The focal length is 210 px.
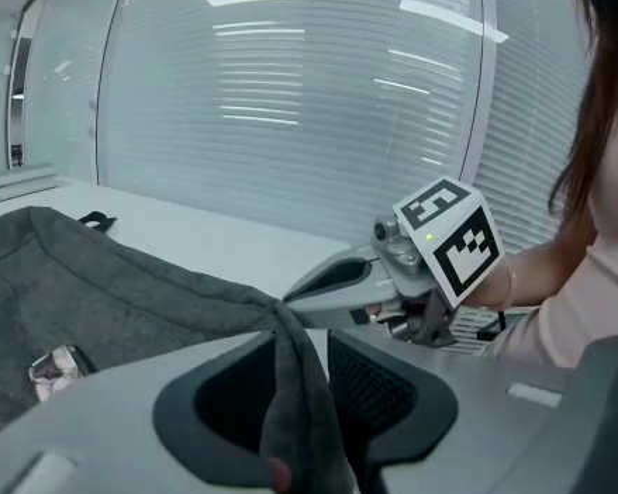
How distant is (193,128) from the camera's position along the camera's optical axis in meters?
0.45

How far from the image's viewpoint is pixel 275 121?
0.42 metres

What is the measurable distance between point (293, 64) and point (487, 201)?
1.770 ft

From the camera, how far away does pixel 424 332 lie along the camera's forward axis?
0.529 ft

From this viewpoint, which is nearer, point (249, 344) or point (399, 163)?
point (249, 344)

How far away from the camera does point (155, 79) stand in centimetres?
40.7

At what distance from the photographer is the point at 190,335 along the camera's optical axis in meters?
0.15

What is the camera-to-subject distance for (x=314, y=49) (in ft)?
1.13

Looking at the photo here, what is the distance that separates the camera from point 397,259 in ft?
0.55

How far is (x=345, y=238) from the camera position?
0.50 metres

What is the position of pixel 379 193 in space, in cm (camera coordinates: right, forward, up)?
(15.6, 44.7, 11.7)

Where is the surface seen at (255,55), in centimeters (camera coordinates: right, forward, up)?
(-12.0, 36.4, 43.2)

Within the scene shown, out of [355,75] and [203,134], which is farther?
[203,134]

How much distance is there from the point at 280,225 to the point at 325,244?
12.4 centimetres

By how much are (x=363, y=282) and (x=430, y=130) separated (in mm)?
396

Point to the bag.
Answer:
(7, 300)

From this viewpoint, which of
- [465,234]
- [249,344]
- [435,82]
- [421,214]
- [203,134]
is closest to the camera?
[249,344]

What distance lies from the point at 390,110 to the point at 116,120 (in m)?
0.81
